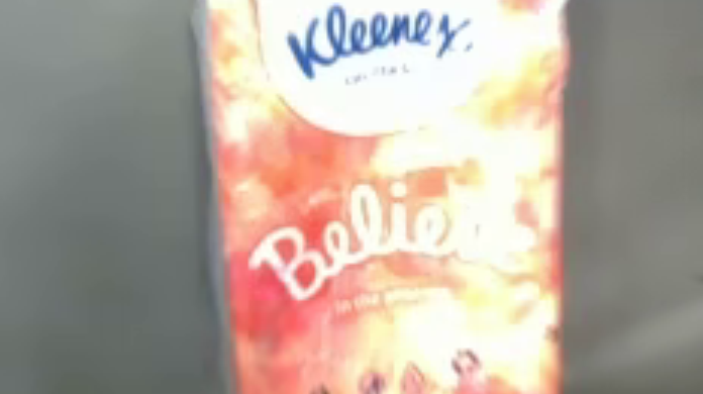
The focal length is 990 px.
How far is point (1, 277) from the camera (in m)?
0.160
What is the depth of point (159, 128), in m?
0.162
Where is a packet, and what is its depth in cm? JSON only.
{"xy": [377, 50], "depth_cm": 15.1}
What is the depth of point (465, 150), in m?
0.158
